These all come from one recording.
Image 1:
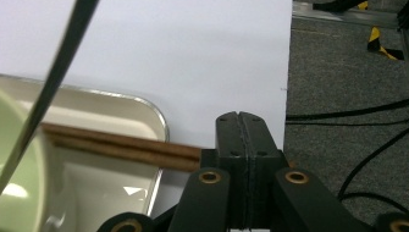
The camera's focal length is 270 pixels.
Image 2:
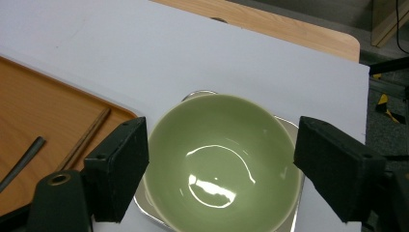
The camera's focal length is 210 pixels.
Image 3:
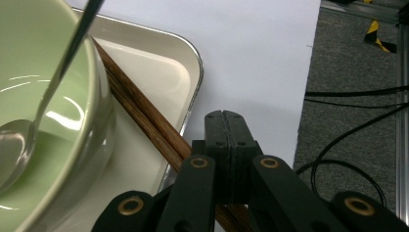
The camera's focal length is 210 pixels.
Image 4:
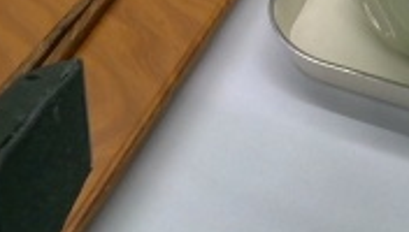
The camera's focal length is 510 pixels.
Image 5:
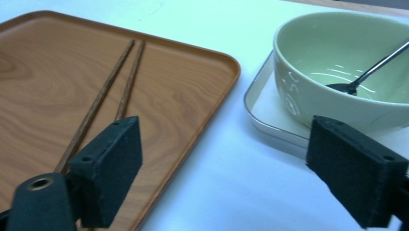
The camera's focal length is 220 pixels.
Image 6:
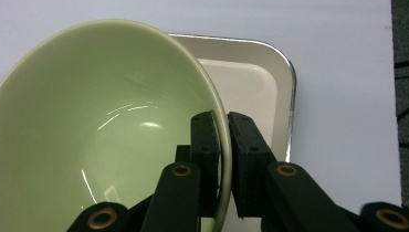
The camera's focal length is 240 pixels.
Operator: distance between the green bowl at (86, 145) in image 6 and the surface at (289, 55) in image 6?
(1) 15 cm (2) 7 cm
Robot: 1
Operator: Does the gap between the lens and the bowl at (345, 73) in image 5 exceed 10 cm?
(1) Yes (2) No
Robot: 1
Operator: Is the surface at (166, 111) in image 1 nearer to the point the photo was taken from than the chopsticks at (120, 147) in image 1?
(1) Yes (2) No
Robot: 2
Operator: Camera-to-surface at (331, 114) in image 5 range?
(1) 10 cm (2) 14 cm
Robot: 2
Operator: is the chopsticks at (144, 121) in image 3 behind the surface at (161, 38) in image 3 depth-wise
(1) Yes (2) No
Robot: 2
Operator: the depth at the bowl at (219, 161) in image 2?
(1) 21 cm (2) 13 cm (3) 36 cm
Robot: 1
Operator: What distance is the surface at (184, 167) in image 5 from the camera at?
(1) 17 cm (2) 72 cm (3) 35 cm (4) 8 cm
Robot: 1
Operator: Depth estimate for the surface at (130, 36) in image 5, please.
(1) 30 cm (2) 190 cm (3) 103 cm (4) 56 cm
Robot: 1
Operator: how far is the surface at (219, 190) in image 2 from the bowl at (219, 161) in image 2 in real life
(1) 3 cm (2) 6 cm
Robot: 1
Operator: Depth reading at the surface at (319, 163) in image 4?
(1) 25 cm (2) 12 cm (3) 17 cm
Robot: 3
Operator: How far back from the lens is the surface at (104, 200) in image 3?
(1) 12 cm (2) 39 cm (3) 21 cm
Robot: 1
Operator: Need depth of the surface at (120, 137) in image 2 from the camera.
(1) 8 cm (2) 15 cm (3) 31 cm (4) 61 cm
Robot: 1
